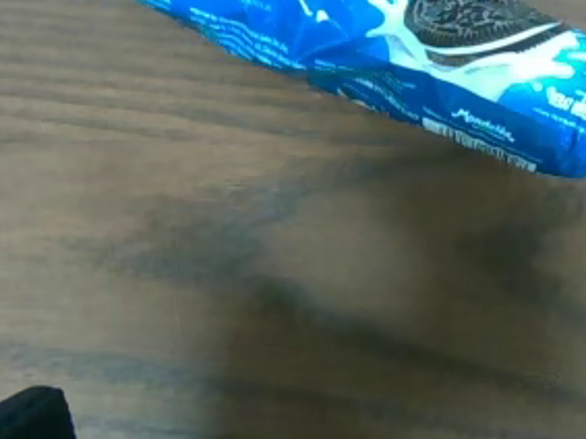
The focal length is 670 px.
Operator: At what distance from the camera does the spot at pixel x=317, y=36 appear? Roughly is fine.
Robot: The camera is 8 inches from the spot at pixel x=317, y=36.
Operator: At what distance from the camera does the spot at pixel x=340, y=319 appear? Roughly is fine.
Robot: The camera is 8 inches from the spot at pixel x=340, y=319.
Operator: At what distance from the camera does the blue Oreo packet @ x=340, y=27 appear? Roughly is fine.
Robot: The camera is 8 inches from the blue Oreo packet @ x=340, y=27.
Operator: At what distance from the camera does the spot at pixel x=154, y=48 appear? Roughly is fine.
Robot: The camera is 9 inches from the spot at pixel x=154, y=48.
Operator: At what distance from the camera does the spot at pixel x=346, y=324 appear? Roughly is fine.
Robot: The camera is 8 inches from the spot at pixel x=346, y=324.
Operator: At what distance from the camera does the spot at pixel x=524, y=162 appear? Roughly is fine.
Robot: The camera is 7 inches from the spot at pixel x=524, y=162.
